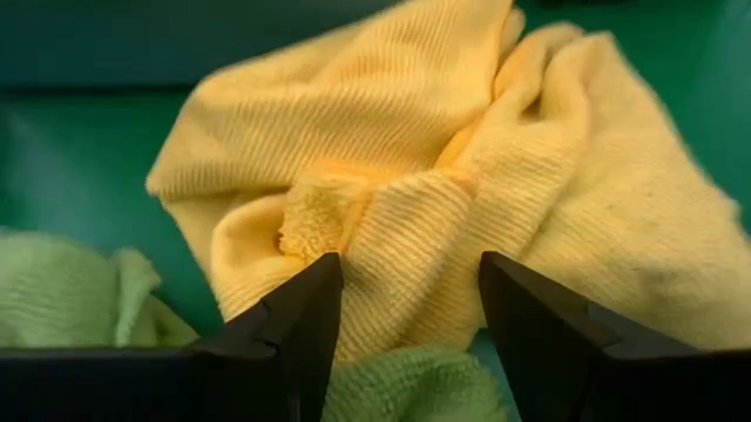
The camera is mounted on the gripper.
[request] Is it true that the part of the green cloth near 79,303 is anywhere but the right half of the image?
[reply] yes
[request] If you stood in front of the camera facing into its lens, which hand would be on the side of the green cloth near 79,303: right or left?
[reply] right
